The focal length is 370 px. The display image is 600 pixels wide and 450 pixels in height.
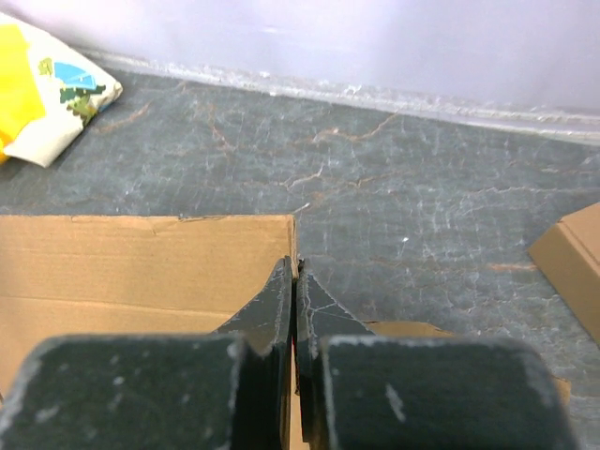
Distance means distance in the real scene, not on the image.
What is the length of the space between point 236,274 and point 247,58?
1.160 feet

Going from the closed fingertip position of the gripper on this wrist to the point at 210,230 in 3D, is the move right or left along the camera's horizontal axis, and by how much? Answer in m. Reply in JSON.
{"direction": "left", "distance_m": 0.043}

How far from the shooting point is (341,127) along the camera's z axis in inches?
17.45

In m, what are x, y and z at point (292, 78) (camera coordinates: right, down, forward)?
(-0.010, -0.184, 0.455)

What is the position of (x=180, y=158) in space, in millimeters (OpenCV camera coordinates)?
(-151, -85, 463)

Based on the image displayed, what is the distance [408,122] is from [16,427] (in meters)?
0.452

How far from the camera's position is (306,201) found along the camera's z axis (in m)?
0.406

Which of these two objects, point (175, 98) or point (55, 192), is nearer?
point (55, 192)

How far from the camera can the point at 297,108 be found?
0.469 meters

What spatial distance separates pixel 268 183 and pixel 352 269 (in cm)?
14.2

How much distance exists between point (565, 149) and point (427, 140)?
140 millimetres

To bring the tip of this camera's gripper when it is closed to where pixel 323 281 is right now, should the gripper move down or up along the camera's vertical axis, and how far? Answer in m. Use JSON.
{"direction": "down", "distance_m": 0.038}

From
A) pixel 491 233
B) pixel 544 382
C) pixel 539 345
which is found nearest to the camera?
pixel 544 382

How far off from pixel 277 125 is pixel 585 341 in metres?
0.384

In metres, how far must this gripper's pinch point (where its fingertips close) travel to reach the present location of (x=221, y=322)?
0.081

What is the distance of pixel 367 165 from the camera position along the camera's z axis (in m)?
0.414

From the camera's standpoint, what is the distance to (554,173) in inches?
14.70

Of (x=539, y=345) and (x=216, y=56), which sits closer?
(x=539, y=345)

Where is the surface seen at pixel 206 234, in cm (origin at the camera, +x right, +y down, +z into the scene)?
(-4.8, 0.4, 18.7)

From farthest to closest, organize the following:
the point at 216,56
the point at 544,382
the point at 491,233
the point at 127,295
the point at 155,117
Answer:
the point at 155,117 → the point at 216,56 → the point at 491,233 → the point at 127,295 → the point at 544,382

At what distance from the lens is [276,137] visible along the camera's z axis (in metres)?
0.453

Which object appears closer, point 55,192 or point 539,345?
point 539,345

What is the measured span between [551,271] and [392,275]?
13.6 cm

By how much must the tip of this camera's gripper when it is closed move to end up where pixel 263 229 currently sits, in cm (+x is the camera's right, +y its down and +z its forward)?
(-1.6, -1.5, 3.0)

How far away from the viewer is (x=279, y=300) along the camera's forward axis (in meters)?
0.099

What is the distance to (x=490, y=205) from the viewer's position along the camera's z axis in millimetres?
369

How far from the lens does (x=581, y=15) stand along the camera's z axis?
30.3cm
